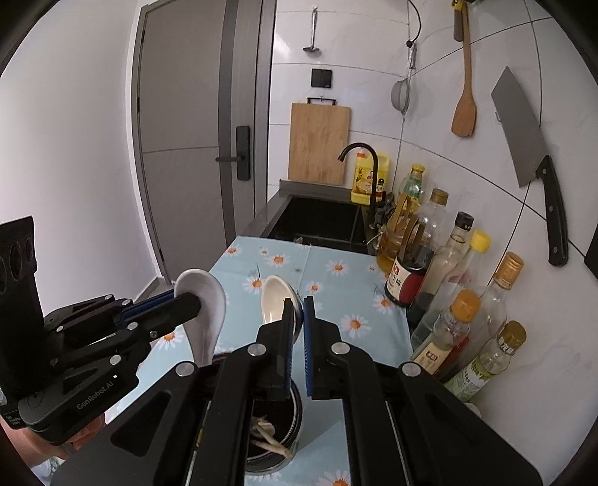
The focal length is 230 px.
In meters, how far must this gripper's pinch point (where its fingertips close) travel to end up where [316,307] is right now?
0.345

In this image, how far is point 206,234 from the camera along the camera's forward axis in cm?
136.0

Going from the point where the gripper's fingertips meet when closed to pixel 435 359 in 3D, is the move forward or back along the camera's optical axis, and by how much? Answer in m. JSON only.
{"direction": "forward", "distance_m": 0.109}

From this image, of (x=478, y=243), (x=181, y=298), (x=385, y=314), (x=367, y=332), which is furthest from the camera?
(x=385, y=314)

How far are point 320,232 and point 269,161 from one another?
1.370ft

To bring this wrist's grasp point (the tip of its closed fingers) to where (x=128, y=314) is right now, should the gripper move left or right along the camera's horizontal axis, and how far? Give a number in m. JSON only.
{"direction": "left", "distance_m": 0.108}

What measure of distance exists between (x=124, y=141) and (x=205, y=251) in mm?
957

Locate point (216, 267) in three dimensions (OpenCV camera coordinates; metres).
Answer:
(-0.198, 0.049, 0.549)

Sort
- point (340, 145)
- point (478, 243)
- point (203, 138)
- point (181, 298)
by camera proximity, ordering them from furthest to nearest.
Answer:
point (203, 138) > point (340, 145) > point (478, 243) > point (181, 298)

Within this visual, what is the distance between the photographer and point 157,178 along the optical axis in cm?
121.0

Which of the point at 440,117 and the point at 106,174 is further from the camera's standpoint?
the point at 106,174

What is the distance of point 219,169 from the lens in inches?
44.19

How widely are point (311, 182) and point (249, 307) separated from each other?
736 millimetres

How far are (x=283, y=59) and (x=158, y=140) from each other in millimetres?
845

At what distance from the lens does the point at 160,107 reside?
0.957 meters

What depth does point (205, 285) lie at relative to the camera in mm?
135

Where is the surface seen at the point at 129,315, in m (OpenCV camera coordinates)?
(-0.107, 0.043, 0.114)

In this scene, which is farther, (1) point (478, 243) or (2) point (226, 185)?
(2) point (226, 185)

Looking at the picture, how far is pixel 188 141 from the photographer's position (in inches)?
41.69

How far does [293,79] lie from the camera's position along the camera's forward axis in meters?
0.806

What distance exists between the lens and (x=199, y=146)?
3.501 feet

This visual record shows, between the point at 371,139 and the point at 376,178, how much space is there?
0.211 meters

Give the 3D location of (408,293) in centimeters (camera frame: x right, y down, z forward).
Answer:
(23.6, 9.5, 43.5)

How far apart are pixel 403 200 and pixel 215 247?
1202 millimetres

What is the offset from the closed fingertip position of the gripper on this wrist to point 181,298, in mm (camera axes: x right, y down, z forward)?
(-74, -4, 1)

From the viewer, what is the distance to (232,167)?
110.1cm
